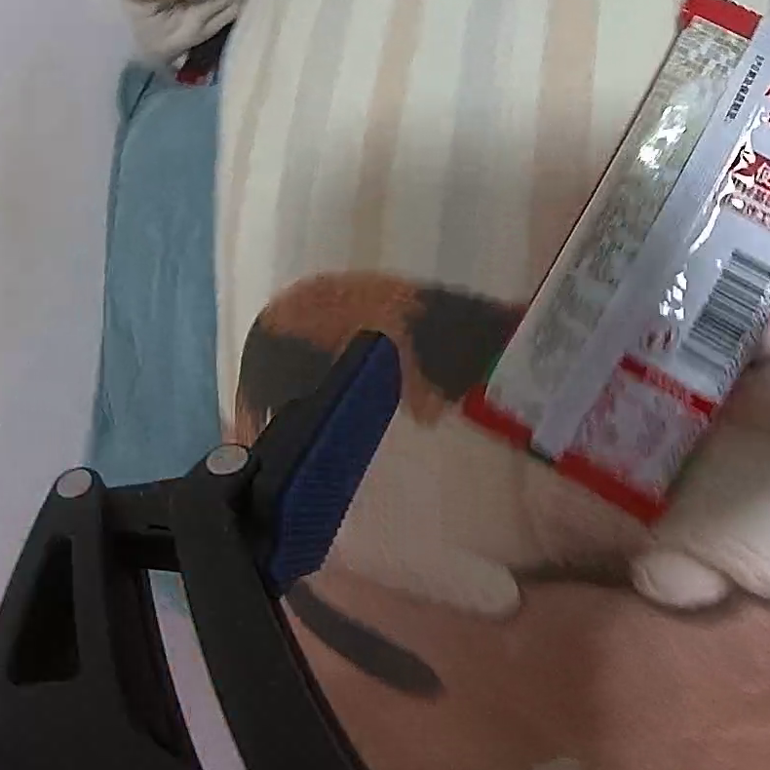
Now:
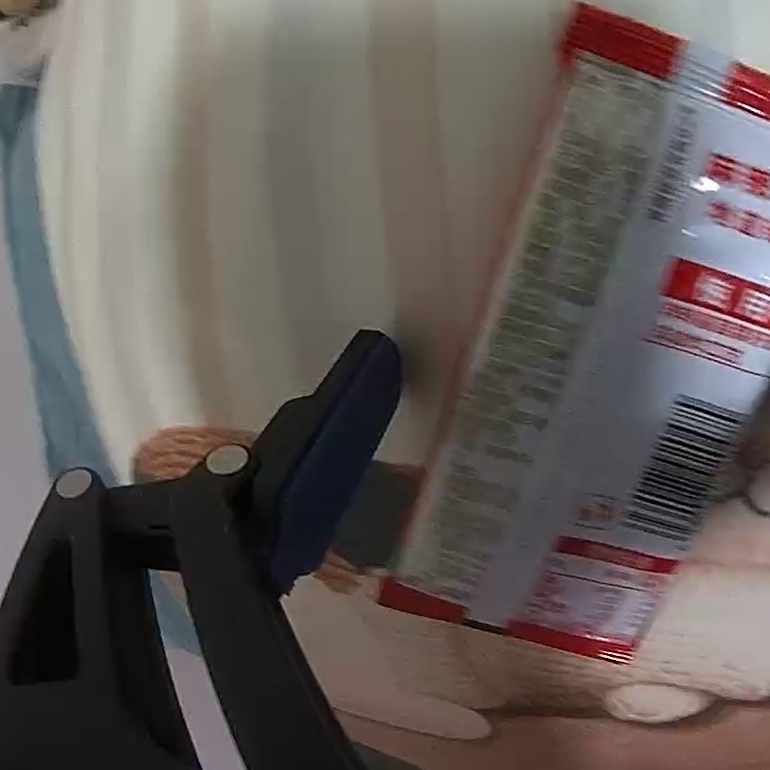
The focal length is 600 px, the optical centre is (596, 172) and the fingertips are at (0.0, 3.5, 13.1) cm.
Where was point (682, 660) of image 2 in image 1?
[709, 530]
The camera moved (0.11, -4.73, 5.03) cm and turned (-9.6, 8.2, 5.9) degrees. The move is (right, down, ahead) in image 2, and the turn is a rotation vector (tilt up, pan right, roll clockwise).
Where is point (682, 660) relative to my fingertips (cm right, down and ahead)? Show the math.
Match in image 1: (709, 530)
Lens distortion: too large to triangulate
Estimated depth: about 10.5 cm
Right of the camera: about 2.0 cm
Down from the camera: about 11.5 cm
Offset = (right, down, depth) - fingertips = (2.0, 11.5, 10.5) - (0.0, 3.5, 13.1) = (2.0, 8.0, -2.6) cm
If I closed now, would that point be between the fingertips? no
